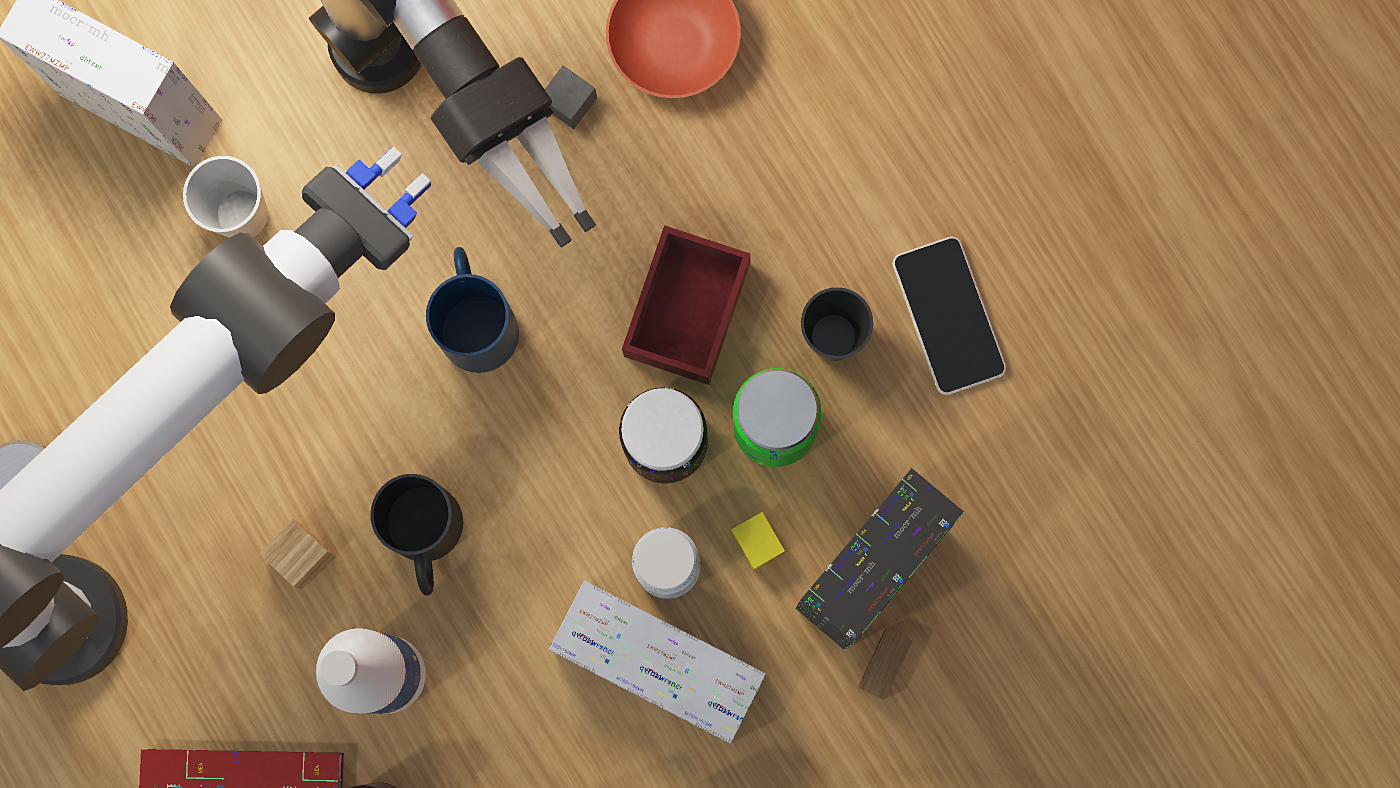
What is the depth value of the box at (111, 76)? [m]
around 2.25 m
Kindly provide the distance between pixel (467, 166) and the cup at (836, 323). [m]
around 0.40 m
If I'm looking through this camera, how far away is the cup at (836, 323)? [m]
around 2.43 m
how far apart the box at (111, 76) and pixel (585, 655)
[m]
around 0.69 m
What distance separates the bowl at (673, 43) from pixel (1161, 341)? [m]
around 0.57 m
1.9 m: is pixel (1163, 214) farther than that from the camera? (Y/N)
Y
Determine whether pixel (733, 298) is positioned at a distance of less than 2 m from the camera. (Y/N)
N
